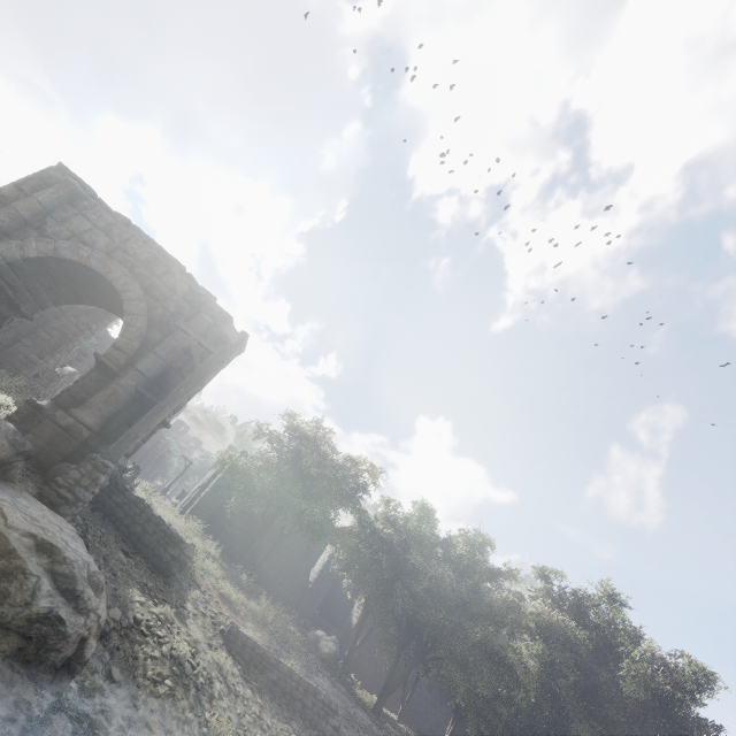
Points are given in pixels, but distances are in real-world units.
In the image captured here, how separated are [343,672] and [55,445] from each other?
552 inches

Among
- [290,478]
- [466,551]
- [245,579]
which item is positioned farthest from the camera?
[290,478]

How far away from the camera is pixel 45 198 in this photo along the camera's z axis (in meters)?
10.7

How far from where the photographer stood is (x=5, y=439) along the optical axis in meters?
5.30

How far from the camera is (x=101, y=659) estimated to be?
5781 mm

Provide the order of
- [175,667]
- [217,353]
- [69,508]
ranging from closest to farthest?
[175,667] < [69,508] < [217,353]

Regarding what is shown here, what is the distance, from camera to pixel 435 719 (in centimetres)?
2884

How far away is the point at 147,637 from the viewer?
6.81 m

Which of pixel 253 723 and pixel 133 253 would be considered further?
pixel 133 253

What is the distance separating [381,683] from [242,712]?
26179mm

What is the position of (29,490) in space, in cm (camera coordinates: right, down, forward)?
(-670, 242, 729)

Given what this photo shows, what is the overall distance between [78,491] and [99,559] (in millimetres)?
1612

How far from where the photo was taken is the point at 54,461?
8.69 m

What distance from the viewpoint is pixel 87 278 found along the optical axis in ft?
37.3

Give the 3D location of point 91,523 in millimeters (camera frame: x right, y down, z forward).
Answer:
(-6353, 3579, 8453)

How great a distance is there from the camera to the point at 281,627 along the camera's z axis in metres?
12.2

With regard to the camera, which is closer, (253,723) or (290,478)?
(253,723)

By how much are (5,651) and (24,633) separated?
208 millimetres

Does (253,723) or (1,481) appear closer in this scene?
(1,481)

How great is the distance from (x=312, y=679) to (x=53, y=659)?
9.74 m

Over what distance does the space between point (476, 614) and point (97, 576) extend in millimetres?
14155

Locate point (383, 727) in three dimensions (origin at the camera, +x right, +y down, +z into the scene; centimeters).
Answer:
(57, 1318, 1350)

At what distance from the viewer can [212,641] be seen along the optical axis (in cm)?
869
